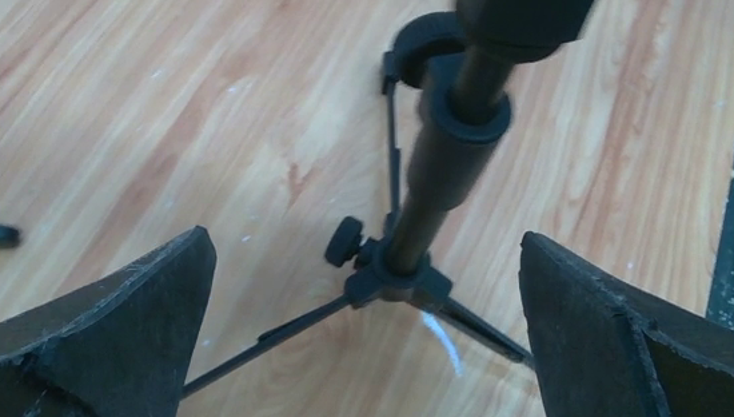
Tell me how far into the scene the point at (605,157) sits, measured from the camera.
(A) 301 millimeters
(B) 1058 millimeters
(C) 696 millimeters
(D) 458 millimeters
(A) 301 millimeters
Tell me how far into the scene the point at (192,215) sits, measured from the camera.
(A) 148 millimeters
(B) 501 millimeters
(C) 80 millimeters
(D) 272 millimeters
(D) 272 millimeters
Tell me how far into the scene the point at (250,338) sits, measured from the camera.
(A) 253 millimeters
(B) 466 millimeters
(A) 253 millimeters
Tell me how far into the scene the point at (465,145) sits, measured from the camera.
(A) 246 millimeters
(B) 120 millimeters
(B) 120 millimeters
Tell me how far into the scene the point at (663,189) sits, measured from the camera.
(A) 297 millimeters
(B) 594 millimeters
(A) 297 millimeters
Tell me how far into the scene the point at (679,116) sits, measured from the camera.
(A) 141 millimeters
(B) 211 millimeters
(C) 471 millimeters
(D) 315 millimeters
(D) 315 millimeters
